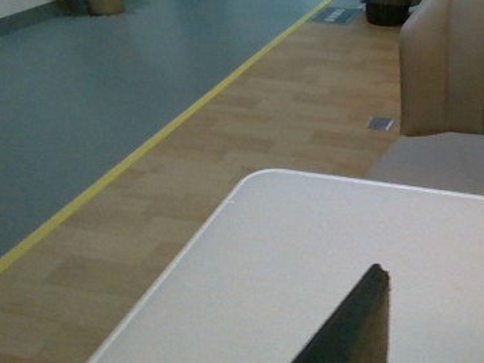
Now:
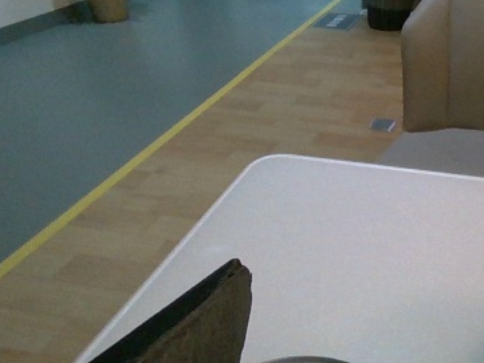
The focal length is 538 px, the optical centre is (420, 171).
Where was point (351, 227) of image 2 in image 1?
[346, 249]
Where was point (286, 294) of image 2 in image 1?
[277, 323]
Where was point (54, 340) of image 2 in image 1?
[46, 345]
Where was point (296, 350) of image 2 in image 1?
out of view
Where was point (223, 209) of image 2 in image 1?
[214, 229]
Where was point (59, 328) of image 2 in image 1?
[52, 332]
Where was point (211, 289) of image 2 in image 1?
on the gripper
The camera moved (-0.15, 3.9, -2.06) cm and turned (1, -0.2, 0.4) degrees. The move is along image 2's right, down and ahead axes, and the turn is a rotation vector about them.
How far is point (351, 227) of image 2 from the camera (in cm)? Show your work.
Match in image 1: (346, 249)
Lens distortion: small
With the camera's turn undone = (346, 249) rotated by (-1, 0.2, -0.4) degrees = (348, 259)
Shift in y = 259 - 227 = 32 px
Pixels from centre = 259 - 171 = 88 px
Depth = (focal length × move down - pixels from centre × move ahead) / shift = (538 × 3.9 - 88 × (-2.06)) / 32 = (2098.2 - (-181.28)) / 32 = 2279.48 / 32 = 71.2 cm
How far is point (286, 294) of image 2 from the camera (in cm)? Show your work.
Match in image 1: (277, 323)
Lens distortion: small
With the camera's turn undone = (277, 323) rotated by (-1, 0.2, -0.4) degrees = (279, 334)
Shift in y = 334 - 294 = 40 px
Pixels from centre = 334 - 171 = 163 px
Depth = (focal length × move down - pixels from centre × move ahead) / shift = (538 × 3.9 - 163 × (-2.06)) / 40 = (2098.2 - (-335.78)) / 40 = 2433.98 / 40 = 60.8 cm
